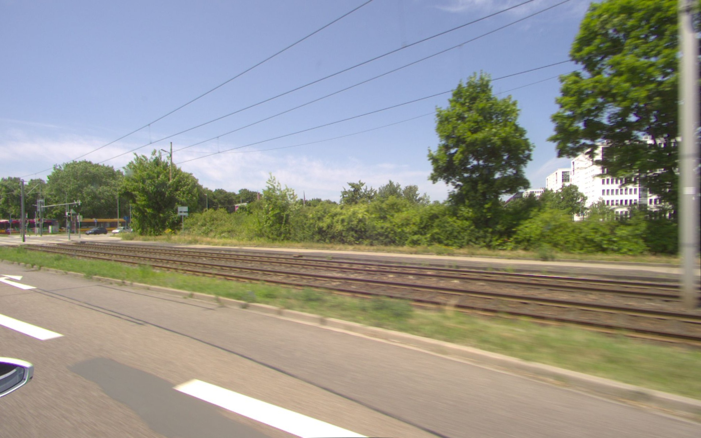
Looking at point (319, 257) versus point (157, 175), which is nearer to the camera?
point (319, 257)

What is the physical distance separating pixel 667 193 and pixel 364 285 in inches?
541

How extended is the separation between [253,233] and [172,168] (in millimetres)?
17035

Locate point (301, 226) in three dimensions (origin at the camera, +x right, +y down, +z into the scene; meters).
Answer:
(-3.95, 0.05, 28.69)

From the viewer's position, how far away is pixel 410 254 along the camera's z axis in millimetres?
20655

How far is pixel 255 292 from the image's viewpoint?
7.86 meters

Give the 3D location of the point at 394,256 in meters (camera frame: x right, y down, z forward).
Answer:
(2.34, 1.56, 19.09)

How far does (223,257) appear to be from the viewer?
1820 cm

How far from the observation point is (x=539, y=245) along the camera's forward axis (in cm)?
1781

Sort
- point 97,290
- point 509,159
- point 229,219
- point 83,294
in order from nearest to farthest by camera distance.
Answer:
point 83,294 → point 97,290 → point 509,159 → point 229,219

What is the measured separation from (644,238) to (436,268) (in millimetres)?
10122

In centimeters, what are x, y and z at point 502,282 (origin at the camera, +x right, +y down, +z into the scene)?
(412, 148, 975)

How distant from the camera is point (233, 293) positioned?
753 centimetres

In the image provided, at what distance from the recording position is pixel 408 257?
1831cm

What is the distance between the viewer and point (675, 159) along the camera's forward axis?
14.5 meters

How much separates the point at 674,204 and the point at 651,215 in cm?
108

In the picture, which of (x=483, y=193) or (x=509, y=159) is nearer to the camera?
(x=509, y=159)

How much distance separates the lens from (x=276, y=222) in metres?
29.8

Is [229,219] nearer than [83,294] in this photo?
No

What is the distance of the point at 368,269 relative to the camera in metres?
12.4

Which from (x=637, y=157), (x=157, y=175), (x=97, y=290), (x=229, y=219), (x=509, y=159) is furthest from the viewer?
(x=157, y=175)

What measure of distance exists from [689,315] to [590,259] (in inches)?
396

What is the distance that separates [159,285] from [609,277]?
12.5 meters
